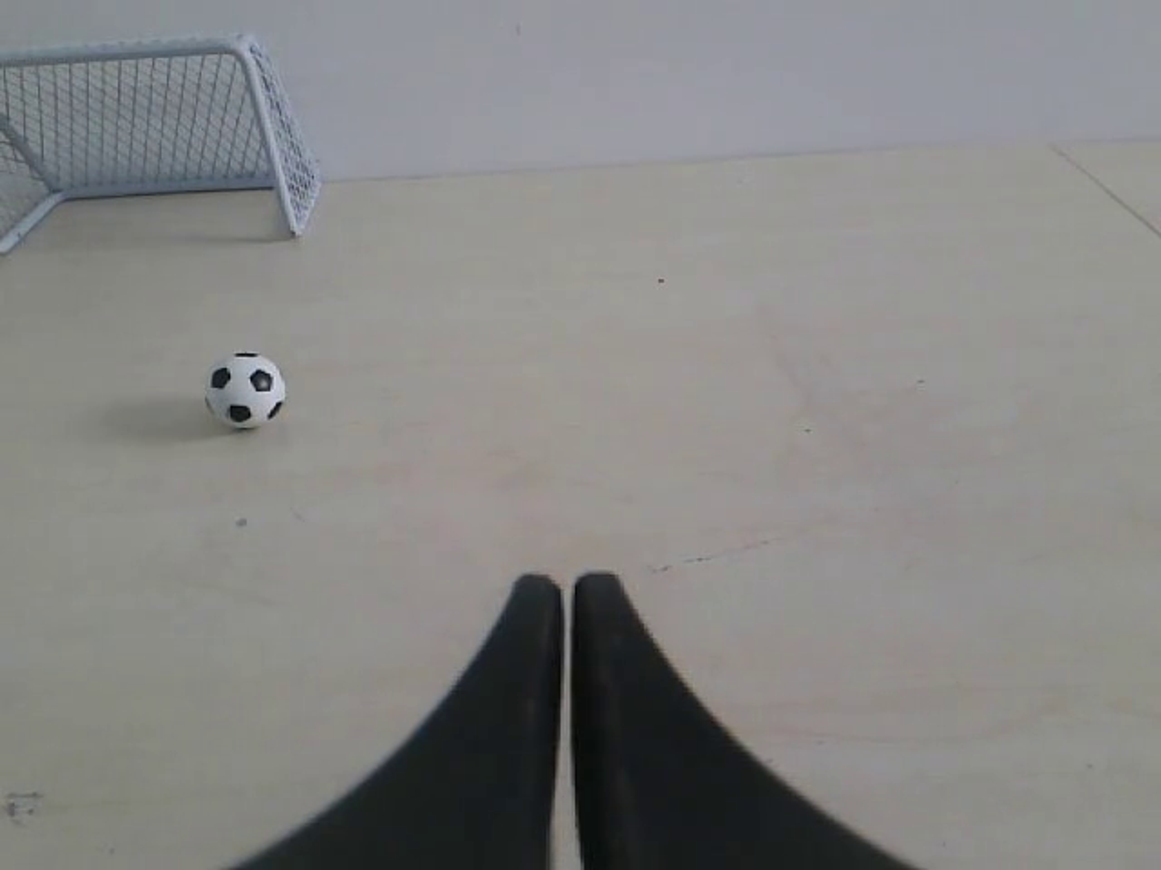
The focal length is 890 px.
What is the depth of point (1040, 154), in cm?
64.7
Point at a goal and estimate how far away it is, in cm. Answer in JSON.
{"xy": [127, 118], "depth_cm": 62.2}
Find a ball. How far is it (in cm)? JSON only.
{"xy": [243, 381], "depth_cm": 41.2}
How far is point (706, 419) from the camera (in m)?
0.423
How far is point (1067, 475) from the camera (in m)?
0.381
